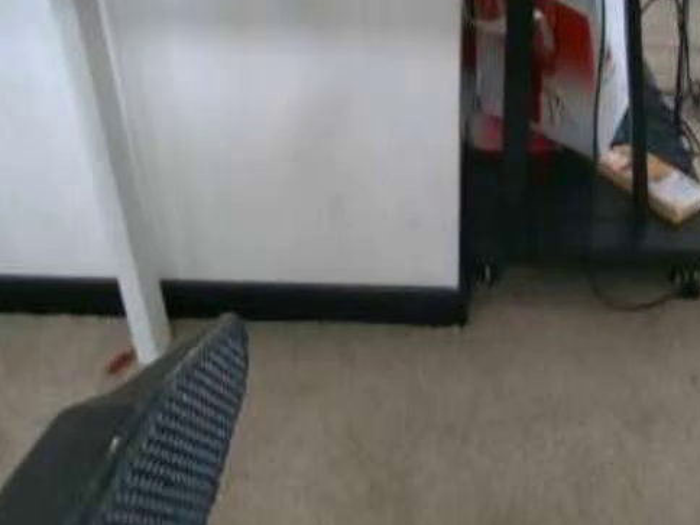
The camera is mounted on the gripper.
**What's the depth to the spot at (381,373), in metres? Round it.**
0.99 metres

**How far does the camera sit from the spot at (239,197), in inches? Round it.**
40 inches

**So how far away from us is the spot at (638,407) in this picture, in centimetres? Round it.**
90 centimetres

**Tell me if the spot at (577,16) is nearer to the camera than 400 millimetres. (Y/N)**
N

